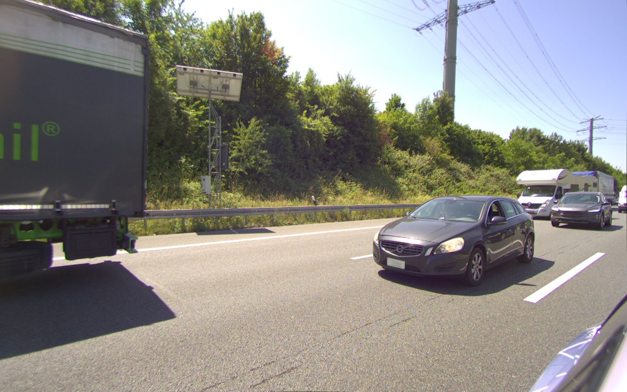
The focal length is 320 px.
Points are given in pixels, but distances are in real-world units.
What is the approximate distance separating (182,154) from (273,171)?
17.6 ft

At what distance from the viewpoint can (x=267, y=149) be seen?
20.2 metres

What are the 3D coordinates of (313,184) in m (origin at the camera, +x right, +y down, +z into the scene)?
(0.29, -0.54, 22.04)

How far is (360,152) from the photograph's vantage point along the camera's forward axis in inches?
1123

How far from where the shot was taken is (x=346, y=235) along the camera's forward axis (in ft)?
36.9

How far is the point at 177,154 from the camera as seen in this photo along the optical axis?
1764 cm

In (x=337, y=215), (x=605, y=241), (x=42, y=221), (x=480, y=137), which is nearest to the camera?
(x=42, y=221)

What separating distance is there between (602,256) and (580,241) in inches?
112

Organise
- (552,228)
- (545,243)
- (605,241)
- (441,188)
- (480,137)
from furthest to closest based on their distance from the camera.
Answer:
(480,137), (441,188), (552,228), (605,241), (545,243)

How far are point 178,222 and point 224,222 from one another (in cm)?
195

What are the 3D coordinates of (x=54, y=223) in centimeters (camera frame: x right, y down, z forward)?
(-474, 55, 603)

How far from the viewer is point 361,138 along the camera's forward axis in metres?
30.5

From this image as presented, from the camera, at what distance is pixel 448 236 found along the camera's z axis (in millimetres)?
5146

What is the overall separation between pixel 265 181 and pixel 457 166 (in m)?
31.5

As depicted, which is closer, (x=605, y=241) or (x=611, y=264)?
(x=611, y=264)

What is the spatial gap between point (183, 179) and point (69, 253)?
1187 centimetres

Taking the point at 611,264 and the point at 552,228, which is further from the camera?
the point at 552,228

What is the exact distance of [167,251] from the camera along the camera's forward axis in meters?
7.91

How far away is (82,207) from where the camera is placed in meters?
4.75

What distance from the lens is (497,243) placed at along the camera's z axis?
5.77 metres

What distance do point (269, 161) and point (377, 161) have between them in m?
14.9

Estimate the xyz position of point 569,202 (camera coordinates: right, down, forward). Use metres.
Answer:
(12.23, 0.46, 15.26)

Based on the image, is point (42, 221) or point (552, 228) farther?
point (552, 228)
